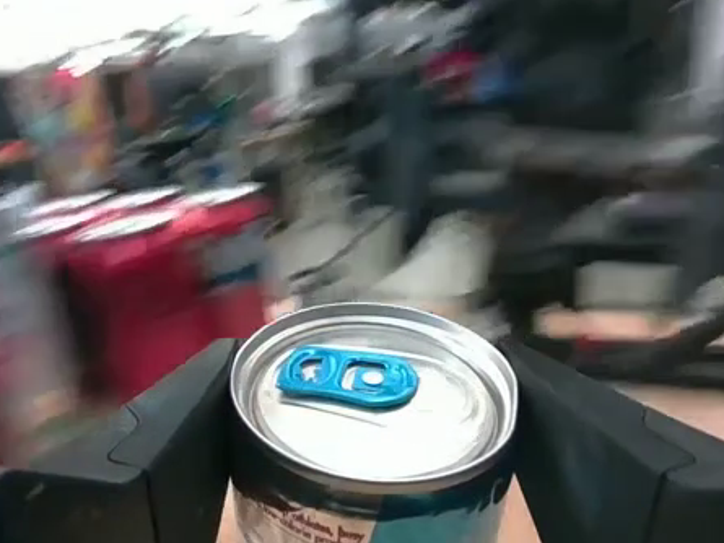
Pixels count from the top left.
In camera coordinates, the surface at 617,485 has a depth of 2.7 inches.
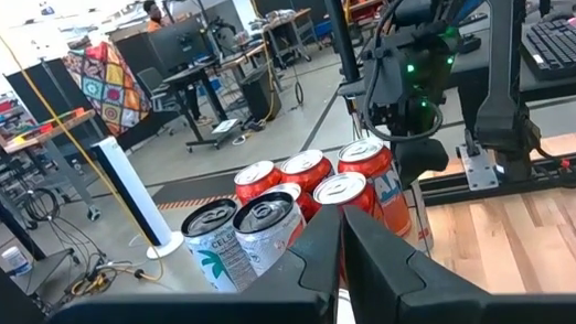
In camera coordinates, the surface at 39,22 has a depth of 186.7 inches.
